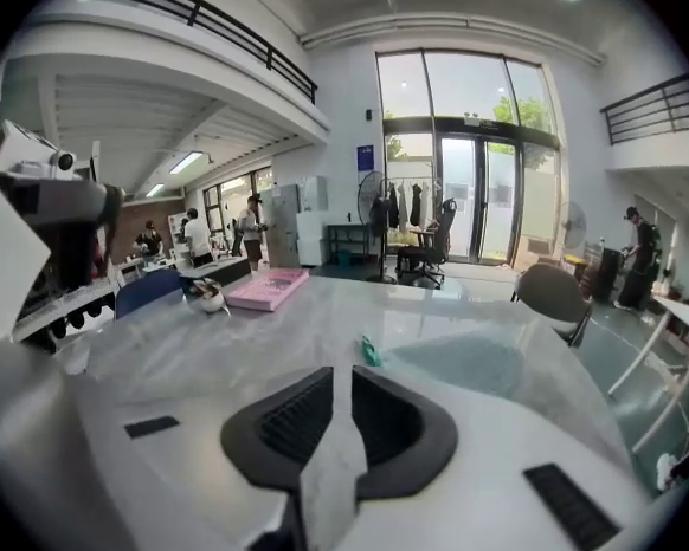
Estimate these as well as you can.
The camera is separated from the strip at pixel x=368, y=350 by 0.9 feet.
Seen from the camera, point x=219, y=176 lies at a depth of 12.8 feet.
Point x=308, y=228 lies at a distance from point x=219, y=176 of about 11.1 feet.
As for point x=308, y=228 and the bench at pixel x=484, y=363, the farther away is point x=308, y=228.
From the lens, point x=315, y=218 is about 10.2 feet away.
